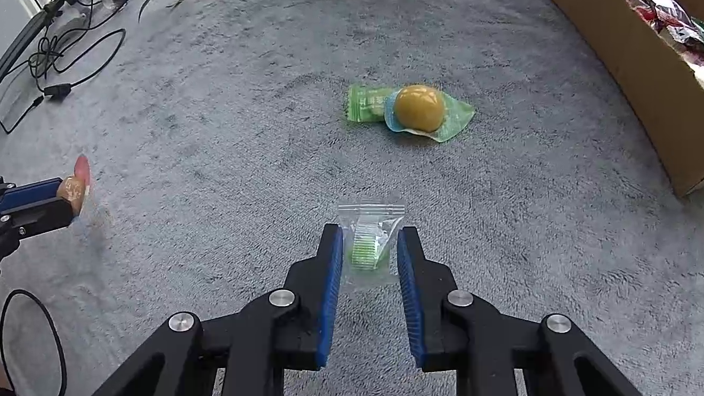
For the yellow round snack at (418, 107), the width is 1.1 inches.
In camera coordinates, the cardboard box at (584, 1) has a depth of 7.7 inches.
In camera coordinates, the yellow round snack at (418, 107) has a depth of 6.9 inches.
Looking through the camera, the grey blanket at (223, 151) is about 7.8 inches away.
